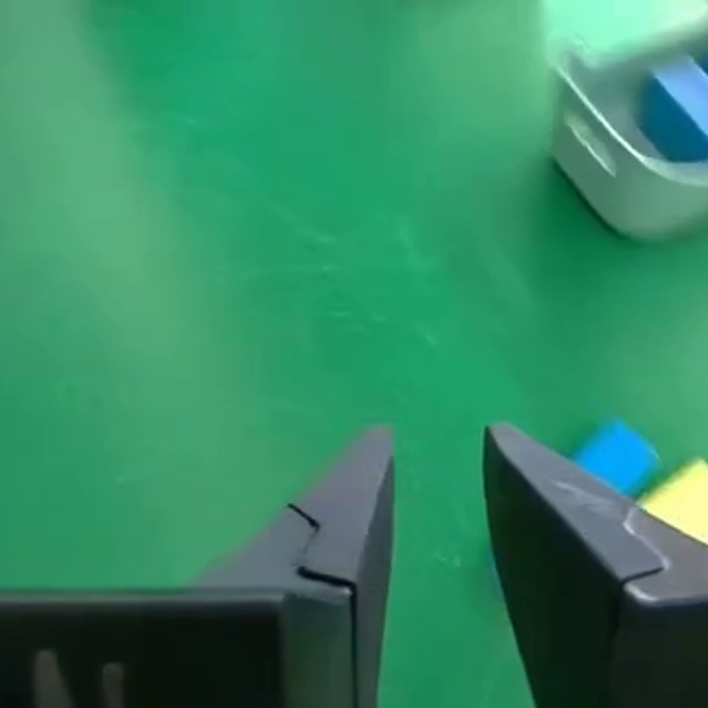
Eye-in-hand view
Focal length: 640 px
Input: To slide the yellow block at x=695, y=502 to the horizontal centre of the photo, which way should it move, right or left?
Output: Left.
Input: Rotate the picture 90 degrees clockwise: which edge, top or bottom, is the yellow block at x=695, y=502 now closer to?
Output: Bottom.
